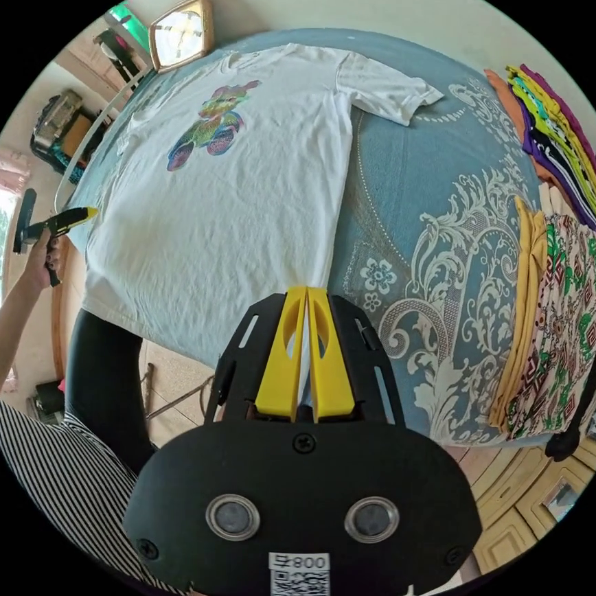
What's the camera depth reading for the surface at 450,226?
[A] 3.5 inches
[B] 14.6 inches
[C] 7.2 inches
[C]
what depth is the surface at 316,198 at
[A] 8.3 inches
[B] 13.0 inches
[A]
the depth at the surface at 215,277?
[A] 9.0 inches
[B] 15.0 inches
[A]
Give me the range from the camera to the surface at 161,334.
[A] 6.0 inches
[B] 3.7 inches
[C] 9.7 inches
[D] 2.3 inches
[C]
Let me know the depth of the surface at 343,172.
[A] 8.1 inches
[B] 12.2 inches
[C] 5.4 inches
[D] 3.6 inches
[A]
In this picture, how far from the camera is the surface at 193,415?
[A] 35.5 inches
[B] 59.2 inches
[C] 21.3 inches
[A]
dist the surface at 343,172 to the surface at 193,415?
[A] 50.0 inches
[B] 23.1 inches
[C] 108.3 inches
[A]
Estimate depth: the surface at 215,161.
[A] 6.5 inches
[B] 9.8 inches
[B]
